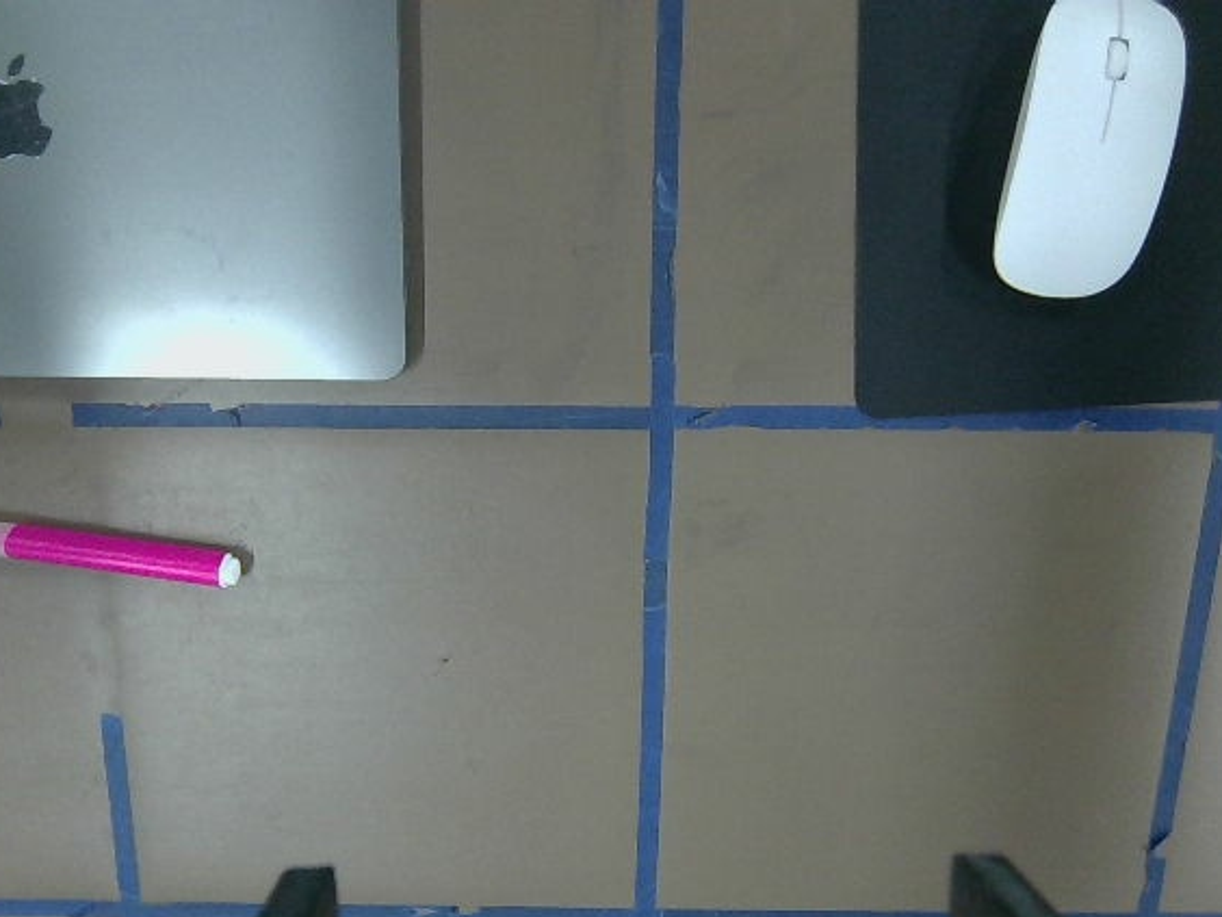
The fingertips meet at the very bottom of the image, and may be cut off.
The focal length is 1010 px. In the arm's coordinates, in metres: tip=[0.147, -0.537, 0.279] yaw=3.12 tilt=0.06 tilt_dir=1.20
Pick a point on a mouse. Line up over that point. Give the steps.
Mouse: at (1106, 85)
Going straight down, the gripper lands at: (604, 551)
Offset right in the picture ≈ 0.187 m
Offset up in the picture ≈ 0.176 m
Picture right, in the arm's axes = (cos(yaw), sin(yaw)) = (cos(3.12), sin(3.12)) = (-1.000, 0.022)
Picture up, in the arm's axes = (-sin(yaw), cos(yaw)) = (-0.022, -1.000)
Move = offset right × picture right + offset up × picture up = 0.187 × (-1.000, 0.022) + 0.176 × (-0.022, -1.000) = (-0.191, -0.172) m
Target = tip + move = (0.147, -0.537) + (-0.191, -0.172) = (-0.044, -0.709) m
Distance to move = √((-0.191)² + (-0.172)²) = 0.257 m
Lined up already (within 0.02 m)? 0.257 ≥ 0.02, so no
